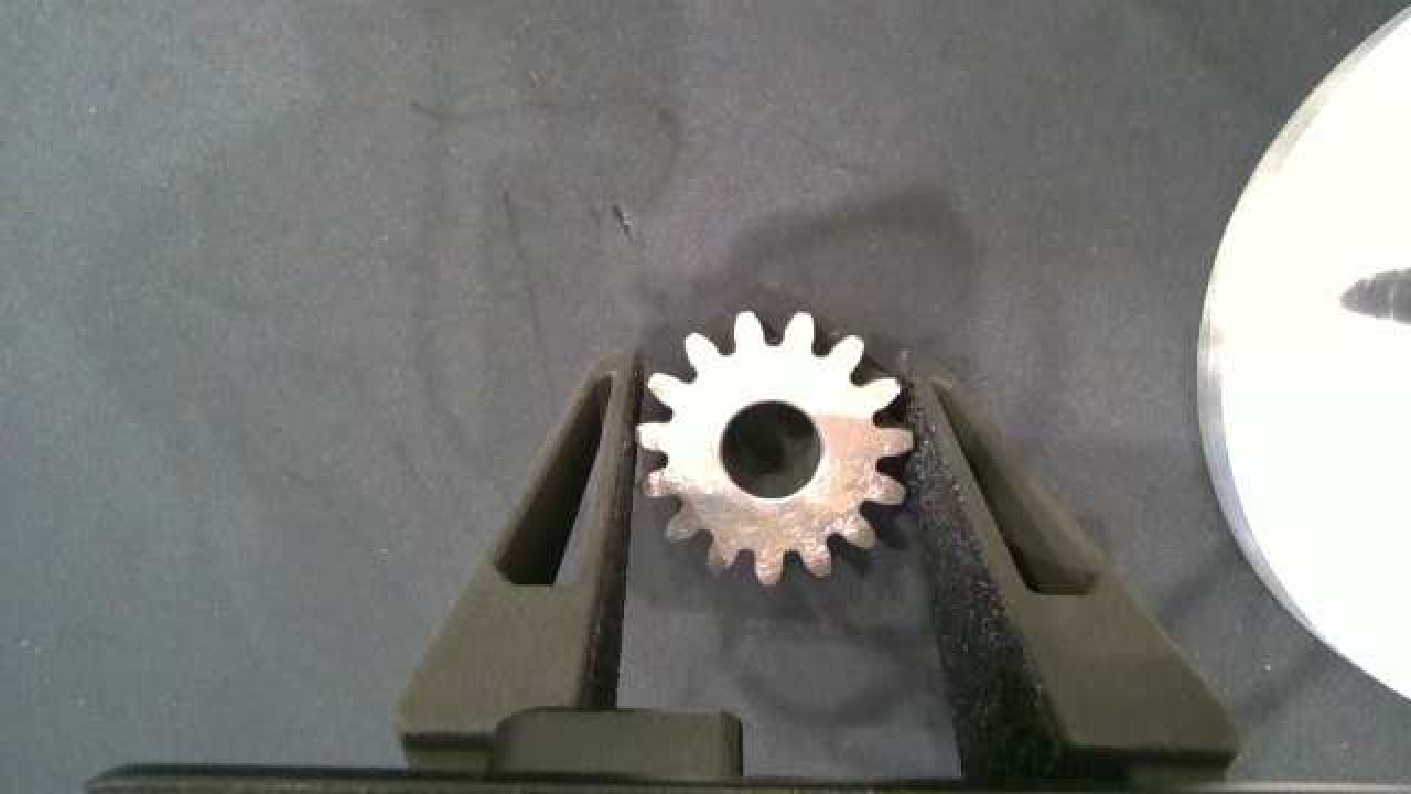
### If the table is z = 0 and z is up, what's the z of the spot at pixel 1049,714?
Approximately 6.7 centimetres.

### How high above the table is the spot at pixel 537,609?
Approximately 6.1 centimetres.

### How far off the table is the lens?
Approximately 12.9 centimetres.

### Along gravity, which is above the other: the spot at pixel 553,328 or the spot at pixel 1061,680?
The spot at pixel 1061,680.

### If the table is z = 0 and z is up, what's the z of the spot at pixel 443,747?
Approximately 7.2 centimetres.

